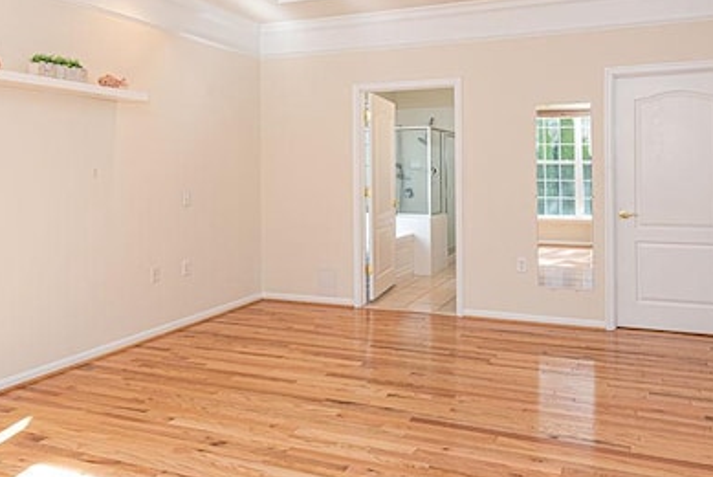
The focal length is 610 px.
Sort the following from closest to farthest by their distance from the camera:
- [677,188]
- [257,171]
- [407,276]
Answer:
[677,188]
[257,171]
[407,276]

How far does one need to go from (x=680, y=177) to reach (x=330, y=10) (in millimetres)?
3209

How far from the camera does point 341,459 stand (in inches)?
113

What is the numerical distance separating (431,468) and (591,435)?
0.85 metres

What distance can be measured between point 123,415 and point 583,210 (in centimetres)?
364

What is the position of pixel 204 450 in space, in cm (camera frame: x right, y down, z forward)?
(-70, 97, 300)

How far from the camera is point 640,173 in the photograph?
469 centimetres

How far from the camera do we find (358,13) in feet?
17.5

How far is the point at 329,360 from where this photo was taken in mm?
4299

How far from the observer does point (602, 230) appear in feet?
15.8

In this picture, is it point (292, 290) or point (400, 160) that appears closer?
point (292, 290)

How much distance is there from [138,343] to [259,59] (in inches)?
113

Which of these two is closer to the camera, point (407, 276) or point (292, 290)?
point (292, 290)

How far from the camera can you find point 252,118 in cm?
589

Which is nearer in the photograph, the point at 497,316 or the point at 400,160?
the point at 497,316

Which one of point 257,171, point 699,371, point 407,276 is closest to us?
point 699,371

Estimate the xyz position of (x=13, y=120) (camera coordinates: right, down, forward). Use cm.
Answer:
(-205, -72, 375)

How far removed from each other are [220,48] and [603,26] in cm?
329

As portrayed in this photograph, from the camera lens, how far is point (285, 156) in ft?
19.6

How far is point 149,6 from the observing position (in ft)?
15.0

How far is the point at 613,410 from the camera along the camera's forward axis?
330 cm

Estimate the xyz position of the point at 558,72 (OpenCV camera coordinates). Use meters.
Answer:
(1.67, -1.37, 4.81)

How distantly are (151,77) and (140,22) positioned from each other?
41 cm
